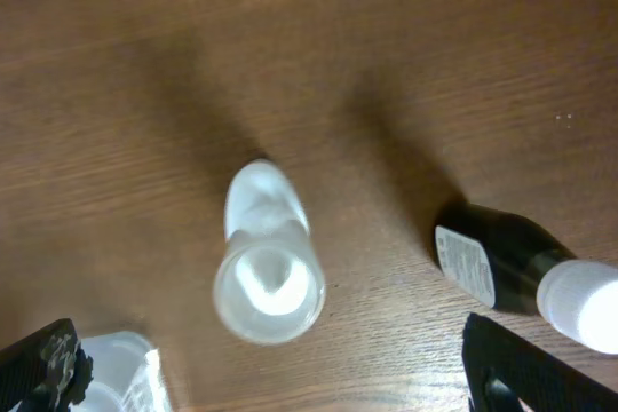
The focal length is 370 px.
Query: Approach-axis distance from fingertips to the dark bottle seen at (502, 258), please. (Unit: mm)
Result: Approx. 74 mm.
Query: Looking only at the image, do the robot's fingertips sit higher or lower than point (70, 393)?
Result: In the image, the robot's fingertips appear higher than point (70, 393).
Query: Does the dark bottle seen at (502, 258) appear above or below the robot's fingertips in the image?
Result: The dark bottle seen at (502, 258) appears above the robot's fingertips in the image.
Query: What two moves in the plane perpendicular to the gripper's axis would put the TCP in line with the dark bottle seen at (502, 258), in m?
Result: The gripper should go 0.113 m right and 0.022 m down.
